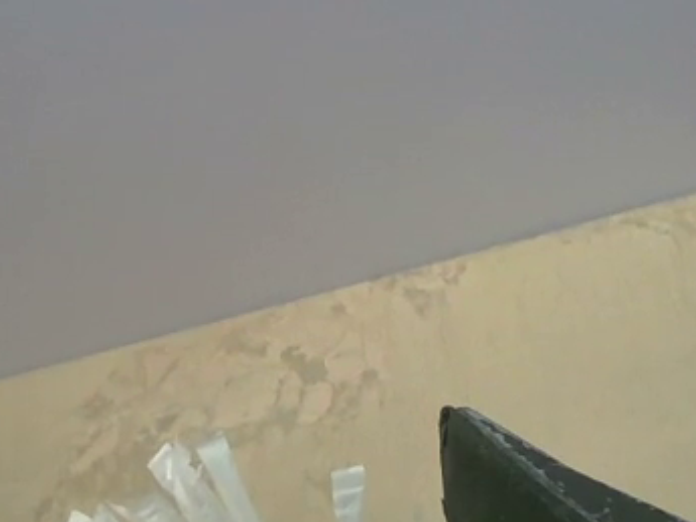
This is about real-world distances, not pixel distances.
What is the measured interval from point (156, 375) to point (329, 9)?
327 mm

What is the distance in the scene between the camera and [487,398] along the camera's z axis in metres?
0.63

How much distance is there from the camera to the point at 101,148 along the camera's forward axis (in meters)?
0.56

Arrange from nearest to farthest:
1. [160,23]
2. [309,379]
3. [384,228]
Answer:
[160,23] → [309,379] → [384,228]

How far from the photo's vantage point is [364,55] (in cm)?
58.3

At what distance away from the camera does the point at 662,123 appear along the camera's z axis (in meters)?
0.73

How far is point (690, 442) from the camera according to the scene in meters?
0.59

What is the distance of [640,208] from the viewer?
78.6cm

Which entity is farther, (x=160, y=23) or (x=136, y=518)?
(x=160, y=23)

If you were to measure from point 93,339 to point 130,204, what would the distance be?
0.14 metres

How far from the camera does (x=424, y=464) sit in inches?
23.06

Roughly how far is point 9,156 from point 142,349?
217 millimetres

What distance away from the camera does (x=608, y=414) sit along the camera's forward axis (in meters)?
0.61

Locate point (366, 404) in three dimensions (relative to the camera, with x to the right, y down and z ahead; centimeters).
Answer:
(1.3, 11.4, 62.8)

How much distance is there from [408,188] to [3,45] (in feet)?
1.12

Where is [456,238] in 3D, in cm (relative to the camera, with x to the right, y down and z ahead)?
(9.7, -1.9, 73.4)

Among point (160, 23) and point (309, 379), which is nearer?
point (160, 23)

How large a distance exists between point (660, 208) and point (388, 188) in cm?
28.5

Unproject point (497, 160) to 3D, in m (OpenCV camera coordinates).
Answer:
(0.124, -0.085, 0.690)

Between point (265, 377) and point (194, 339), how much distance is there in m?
0.08

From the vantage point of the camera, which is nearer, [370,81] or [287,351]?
[370,81]

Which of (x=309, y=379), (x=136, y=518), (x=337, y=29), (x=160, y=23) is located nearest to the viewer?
(x=136, y=518)

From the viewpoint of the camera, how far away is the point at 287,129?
1.968 feet
